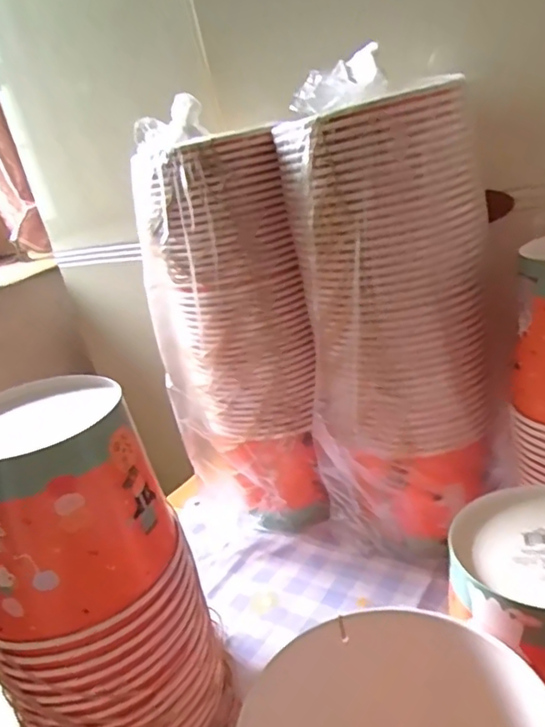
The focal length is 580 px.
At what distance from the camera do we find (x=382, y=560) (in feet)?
2.007

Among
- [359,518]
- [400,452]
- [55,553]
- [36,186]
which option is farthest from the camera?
[36,186]

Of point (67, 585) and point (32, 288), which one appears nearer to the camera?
point (67, 585)

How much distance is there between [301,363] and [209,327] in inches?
4.05

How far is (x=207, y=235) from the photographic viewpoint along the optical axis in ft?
1.819

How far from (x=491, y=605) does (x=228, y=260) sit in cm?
36.4

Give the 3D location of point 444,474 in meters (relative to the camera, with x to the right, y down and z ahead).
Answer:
(0.166, 0.107, 0.563)

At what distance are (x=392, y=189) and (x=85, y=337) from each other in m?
1.042

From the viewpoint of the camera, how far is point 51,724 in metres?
0.419

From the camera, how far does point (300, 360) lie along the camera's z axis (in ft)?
2.010

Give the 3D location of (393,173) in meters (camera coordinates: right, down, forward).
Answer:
(0.094, -0.147, 0.453)

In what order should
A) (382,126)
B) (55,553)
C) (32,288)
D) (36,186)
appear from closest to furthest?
(55,553) → (382,126) → (32,288) → (36,186)

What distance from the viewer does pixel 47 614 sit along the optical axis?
1.255 ft

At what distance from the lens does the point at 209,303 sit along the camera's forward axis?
58.4 cm

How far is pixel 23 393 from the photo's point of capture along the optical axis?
0.470 m

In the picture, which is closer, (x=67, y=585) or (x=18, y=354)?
(x=67, y=585)

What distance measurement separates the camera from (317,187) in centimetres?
48.0

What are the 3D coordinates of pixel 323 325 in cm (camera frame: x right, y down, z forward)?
(4.7, -3.5, 53.2)

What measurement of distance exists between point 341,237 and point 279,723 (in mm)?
350

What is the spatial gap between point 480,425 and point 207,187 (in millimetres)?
342

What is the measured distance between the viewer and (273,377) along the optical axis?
62.1cm

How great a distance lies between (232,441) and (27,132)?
218.0 cm
